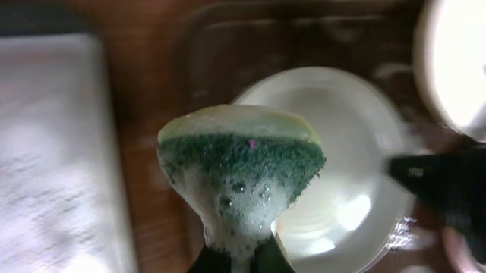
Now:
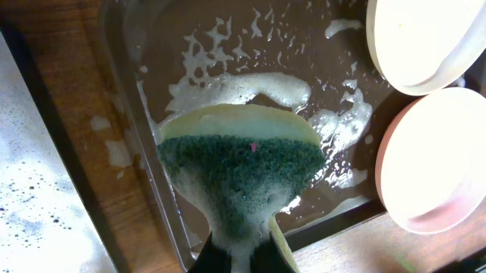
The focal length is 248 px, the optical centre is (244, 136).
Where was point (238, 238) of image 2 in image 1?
moved
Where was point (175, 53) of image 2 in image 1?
[232, 80]
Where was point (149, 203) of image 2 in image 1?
[184, 234]
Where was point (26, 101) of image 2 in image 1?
[94, 110]
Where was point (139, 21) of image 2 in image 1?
[204, 50]
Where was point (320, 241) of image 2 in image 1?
out of view
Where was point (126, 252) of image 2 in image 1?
out of view
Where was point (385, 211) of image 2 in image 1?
out of view
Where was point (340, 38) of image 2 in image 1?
[391, 80]
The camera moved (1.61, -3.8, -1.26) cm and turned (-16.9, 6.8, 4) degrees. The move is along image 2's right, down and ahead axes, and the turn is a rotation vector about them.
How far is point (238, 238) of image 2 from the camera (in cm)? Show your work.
Match in image 1: it moved, so can't triangulate
Depth by eye ≈ 7.6 cm
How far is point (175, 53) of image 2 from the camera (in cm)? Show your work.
Match in image 1: (232, 80)
Lens distortion: small
With the camera's turn undone = (232, 80) rotated by (16.9, -6.8, -4) degrees = (191, -4)
Shift in y = -4 - 53 = -57 px
Pixels from centre = -4 - 136 = -140 px
Depth = (focal length * move down - pixels from centre * move ahead) / shift = (248 * (-3.8) - (-140) * (-1.26)) / (-57) = (-942.4 - 176.4) / (-57) = -1118.8 / (-57) = 19.6 cm
